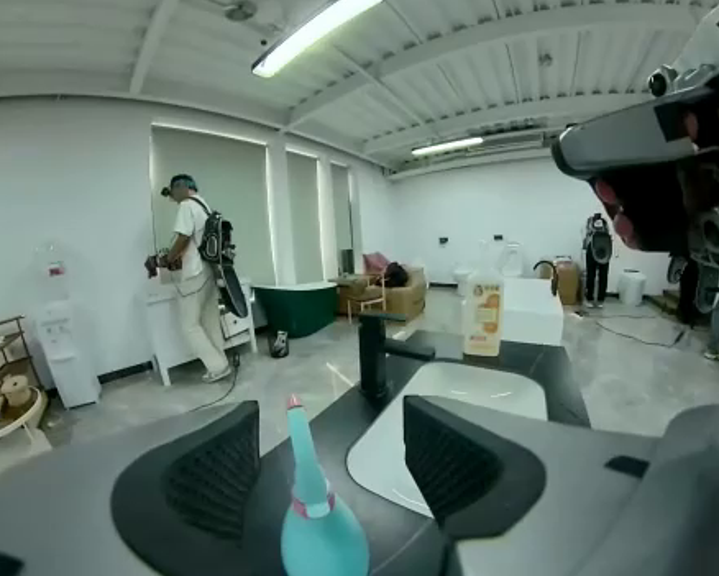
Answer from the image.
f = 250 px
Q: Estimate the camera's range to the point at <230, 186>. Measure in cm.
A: Its depth is about 257.5 cm.
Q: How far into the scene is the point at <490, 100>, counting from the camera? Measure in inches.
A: 103.0 in, roughly.
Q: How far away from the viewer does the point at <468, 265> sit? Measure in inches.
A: Roughly 185.2 in from the viewpoint.
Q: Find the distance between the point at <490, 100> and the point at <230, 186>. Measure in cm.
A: 348.2 cm or so.
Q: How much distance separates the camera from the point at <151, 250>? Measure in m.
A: Roughly 1.877 m from the viewpoint.
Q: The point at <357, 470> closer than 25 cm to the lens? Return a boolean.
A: false
